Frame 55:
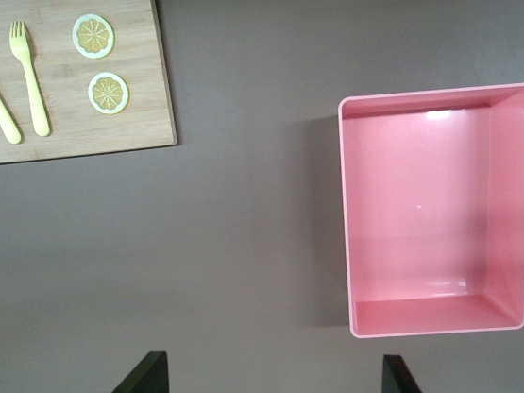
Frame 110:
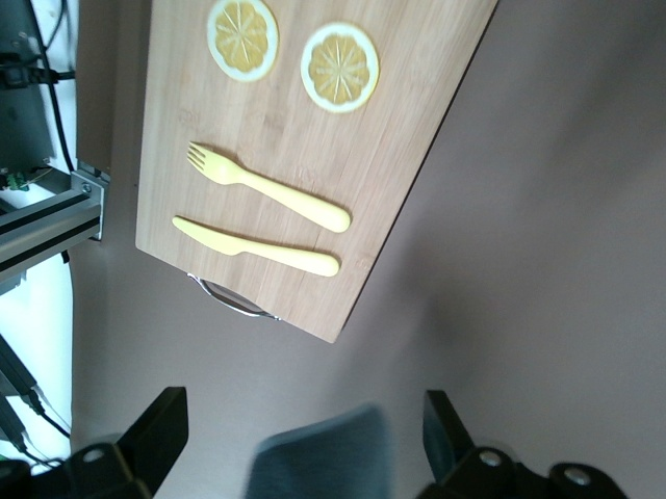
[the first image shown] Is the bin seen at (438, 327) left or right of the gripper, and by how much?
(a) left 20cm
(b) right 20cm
b
